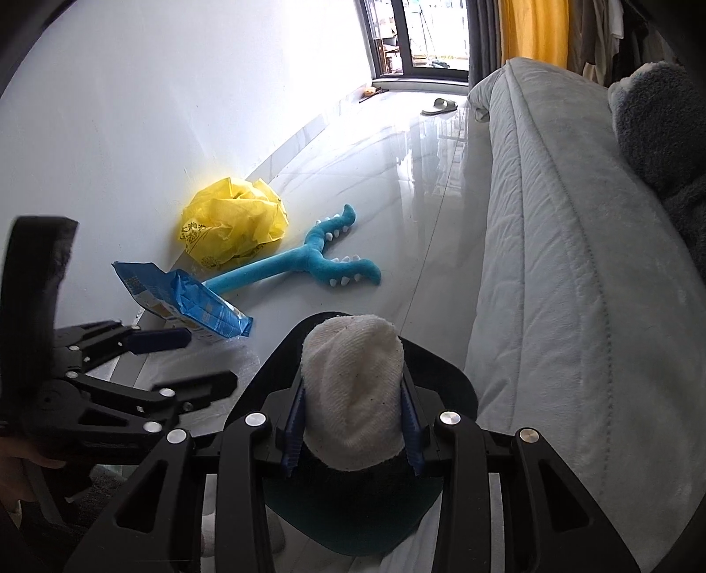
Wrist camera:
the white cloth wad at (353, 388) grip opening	3.6cm
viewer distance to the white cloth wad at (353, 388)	9.3cm
